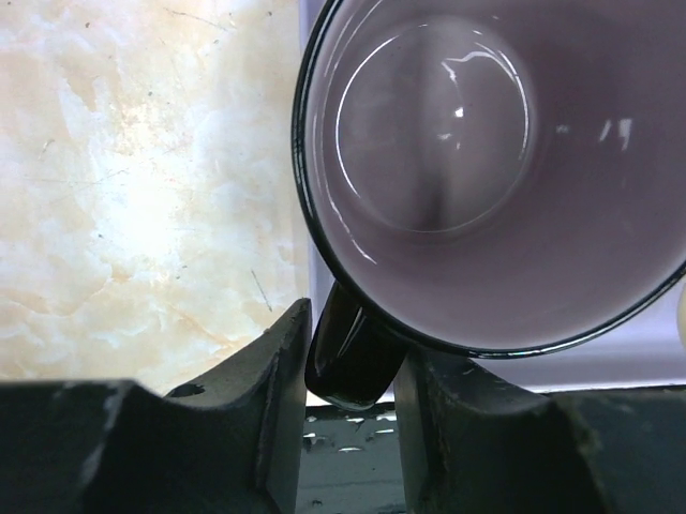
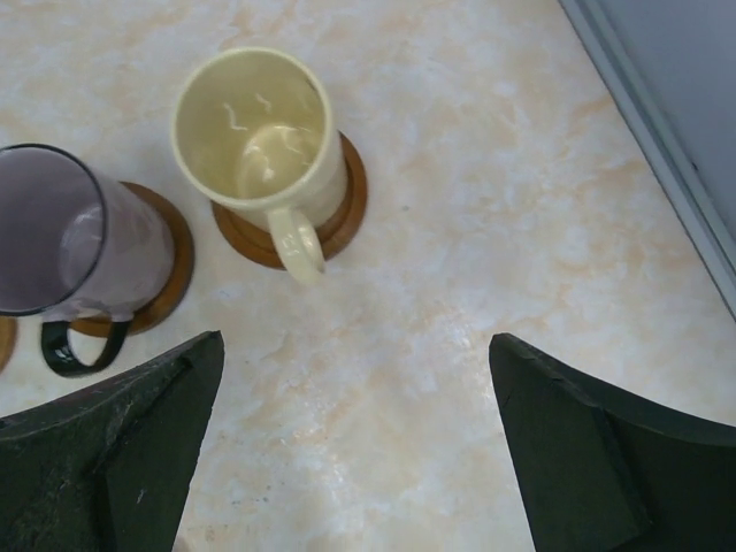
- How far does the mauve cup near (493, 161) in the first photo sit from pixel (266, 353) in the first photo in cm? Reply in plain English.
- The segment joining pixel (266, 353) in the first photo and the mauve cup near (493, 161) in the first photo has a length of 11.2 cm.
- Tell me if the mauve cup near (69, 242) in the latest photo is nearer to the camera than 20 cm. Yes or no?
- no
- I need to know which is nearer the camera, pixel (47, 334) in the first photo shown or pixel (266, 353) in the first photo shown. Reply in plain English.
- Between pixel (47, 334) in the first photo shown and pixel (266, 353) in the first photo shown, the lens is nearest to pixel (266, 353) in the first photo shown.
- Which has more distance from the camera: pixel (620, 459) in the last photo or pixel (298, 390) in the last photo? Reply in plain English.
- When pixel (298, 390) in the last photo and pixel (620, 459) in the last photo are compared by camera distance, the farther is pixel (298, 390) in the last photo.
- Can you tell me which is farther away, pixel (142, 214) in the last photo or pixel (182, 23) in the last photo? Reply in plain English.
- As for pixel (142, 214) in the last photo and pixel (182, 23) in the last photo, the farther away is pixel (182, 23) in the last photo.
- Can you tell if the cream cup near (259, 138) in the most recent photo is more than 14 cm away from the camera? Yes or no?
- yes
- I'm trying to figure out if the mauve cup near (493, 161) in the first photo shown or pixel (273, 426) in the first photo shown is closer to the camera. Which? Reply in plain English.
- Of the two, the mauve cup near (493, 161) in the first photo shown and pixel (273, 426) in the first photo shown, the one nearest the camera is pixel (273, 426) in the first photo shown.
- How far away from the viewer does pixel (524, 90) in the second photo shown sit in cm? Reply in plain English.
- Seen from the camera, pixel (524, 90) in the second photo shown lies at a depth of 32.4 cm.
